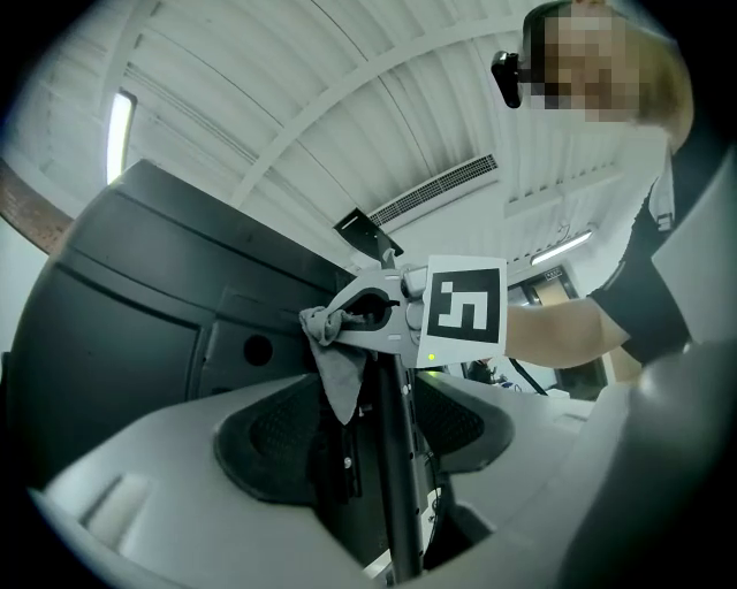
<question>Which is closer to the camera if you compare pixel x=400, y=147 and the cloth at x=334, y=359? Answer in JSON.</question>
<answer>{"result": "cloth at x=334, y=359"}</answer>
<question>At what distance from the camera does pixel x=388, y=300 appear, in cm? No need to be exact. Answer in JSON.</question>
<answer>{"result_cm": 18}</answer>
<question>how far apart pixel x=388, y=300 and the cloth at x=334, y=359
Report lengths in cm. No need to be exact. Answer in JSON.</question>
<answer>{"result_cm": 10}</answer>
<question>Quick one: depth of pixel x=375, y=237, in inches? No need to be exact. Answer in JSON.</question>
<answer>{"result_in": 22}</answer>
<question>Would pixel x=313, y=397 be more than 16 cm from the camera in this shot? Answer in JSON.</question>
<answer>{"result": false}</answer>
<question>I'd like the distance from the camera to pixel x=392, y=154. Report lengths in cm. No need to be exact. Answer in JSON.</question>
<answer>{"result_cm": 118}</answer>
